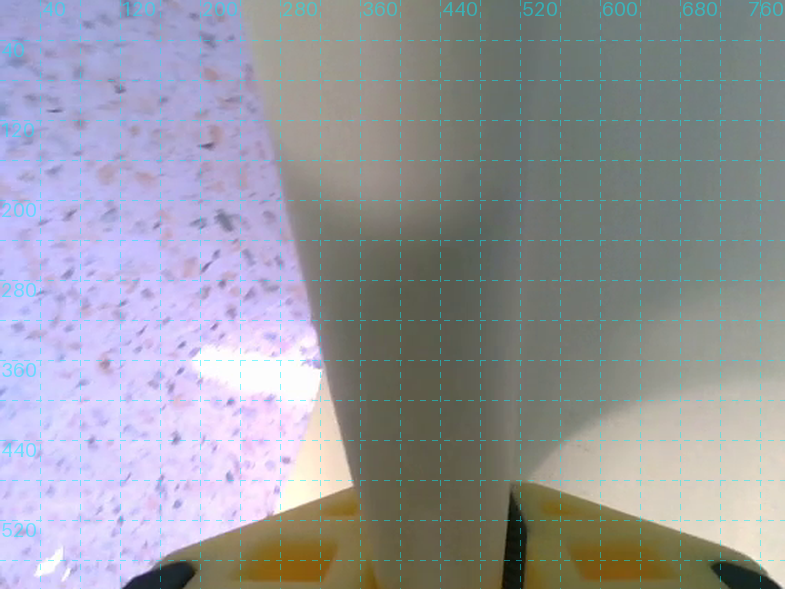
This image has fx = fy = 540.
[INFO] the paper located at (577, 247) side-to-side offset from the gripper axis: Right 2.7 centimeters
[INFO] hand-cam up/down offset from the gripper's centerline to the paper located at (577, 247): Up 3.3 centimeters
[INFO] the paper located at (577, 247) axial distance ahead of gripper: 4.0 centimeters
